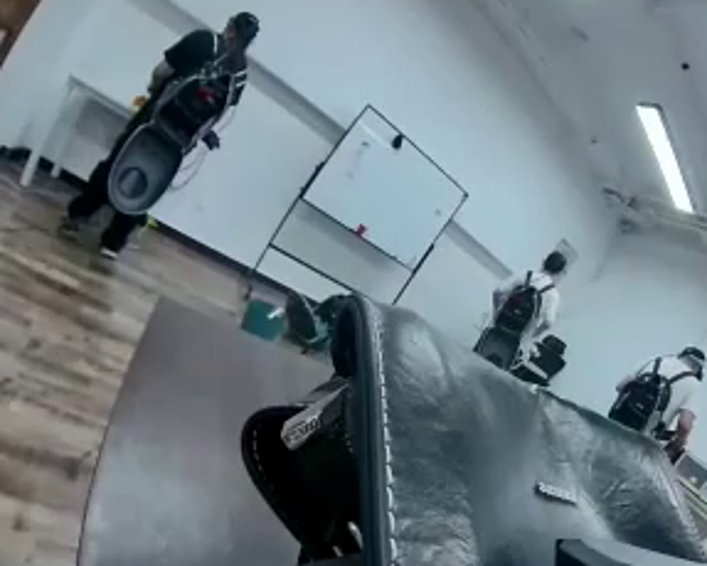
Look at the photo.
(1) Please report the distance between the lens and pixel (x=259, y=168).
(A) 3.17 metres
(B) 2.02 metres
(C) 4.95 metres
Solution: (A) 3.17 metres
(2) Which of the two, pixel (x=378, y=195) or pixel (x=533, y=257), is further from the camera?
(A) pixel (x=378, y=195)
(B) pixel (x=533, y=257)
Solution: (B) pixel (x=533, y=257)
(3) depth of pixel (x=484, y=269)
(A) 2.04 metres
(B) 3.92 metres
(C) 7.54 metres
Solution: (B) 3.92 metres
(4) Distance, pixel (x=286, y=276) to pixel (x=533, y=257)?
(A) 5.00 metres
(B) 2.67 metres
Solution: (B) 2.67 metres
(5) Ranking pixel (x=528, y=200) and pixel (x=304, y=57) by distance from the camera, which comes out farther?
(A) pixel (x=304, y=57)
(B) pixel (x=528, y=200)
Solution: (B) pixel (x=528, y=200)
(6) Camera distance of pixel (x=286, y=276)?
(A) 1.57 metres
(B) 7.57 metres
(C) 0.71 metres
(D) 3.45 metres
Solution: (D) 3.45 metres
